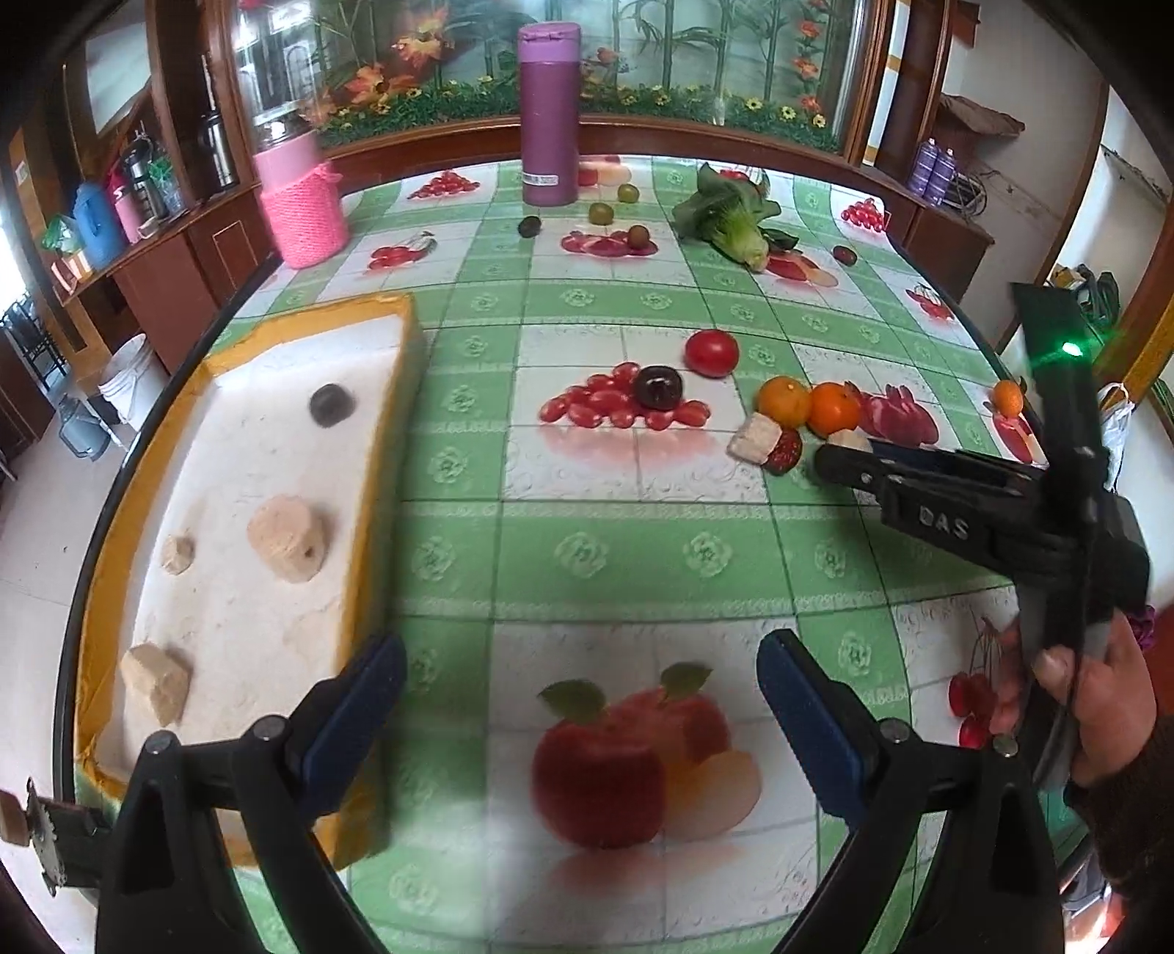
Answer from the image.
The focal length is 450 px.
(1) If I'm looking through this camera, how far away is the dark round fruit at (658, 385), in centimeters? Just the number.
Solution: 23.2
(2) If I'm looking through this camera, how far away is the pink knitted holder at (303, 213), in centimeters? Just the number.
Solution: 30.5
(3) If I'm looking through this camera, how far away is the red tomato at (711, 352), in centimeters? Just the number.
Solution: 24.4
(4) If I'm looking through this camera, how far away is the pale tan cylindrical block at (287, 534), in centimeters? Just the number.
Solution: 16.9
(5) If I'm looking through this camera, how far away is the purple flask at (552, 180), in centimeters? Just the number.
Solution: 38.6
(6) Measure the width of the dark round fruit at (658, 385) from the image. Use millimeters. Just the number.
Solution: 27
